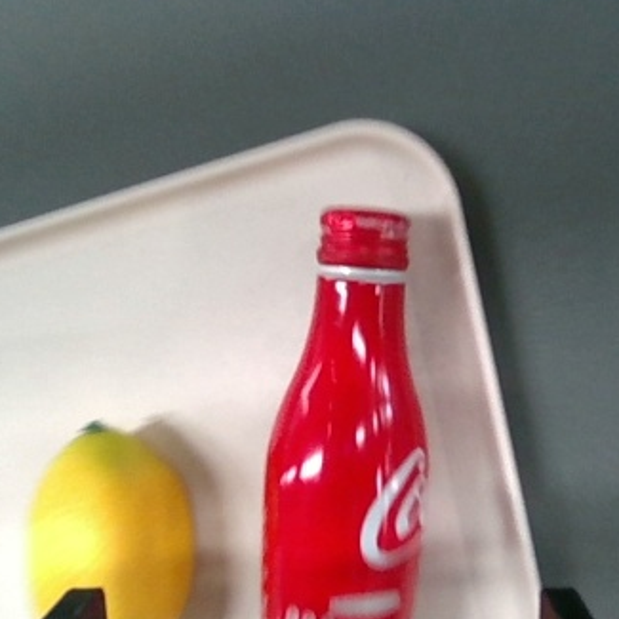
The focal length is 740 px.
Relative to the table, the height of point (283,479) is 50 millimetres.
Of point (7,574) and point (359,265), point (359,265) is higher.
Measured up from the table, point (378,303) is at 39 millimetres.
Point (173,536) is 28 millimetres above the table.
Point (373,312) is 41 millimetres above the table.
